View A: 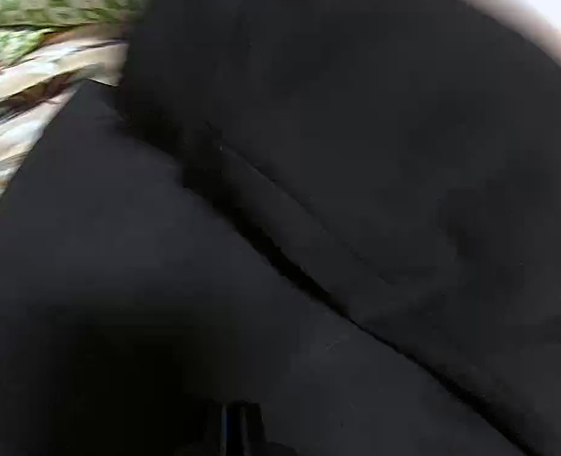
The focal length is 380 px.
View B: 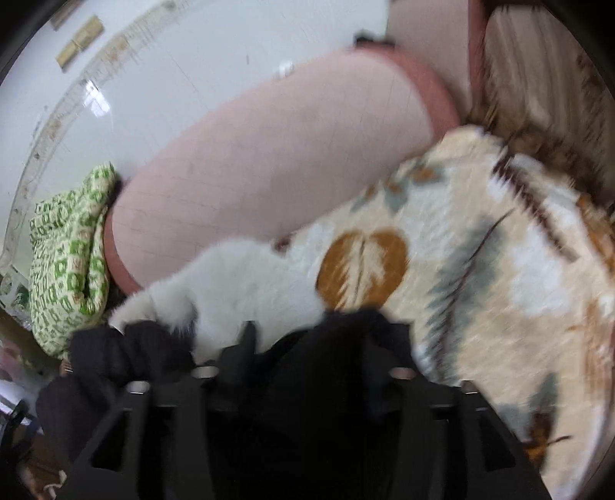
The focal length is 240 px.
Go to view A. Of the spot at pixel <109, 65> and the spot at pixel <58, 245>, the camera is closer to the spot at pixel <58, 245>.
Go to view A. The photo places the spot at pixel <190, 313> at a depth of 12.7 cm.
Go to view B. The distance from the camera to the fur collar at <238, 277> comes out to 21.0 cm.
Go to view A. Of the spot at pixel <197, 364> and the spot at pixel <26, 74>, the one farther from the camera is the spot at pixel <26, 74>.
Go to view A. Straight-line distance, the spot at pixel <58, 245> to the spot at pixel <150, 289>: 4.8 cm.
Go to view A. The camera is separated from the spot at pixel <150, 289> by 13.0 cm.
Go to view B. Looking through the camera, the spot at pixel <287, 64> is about 42.6 cm away.
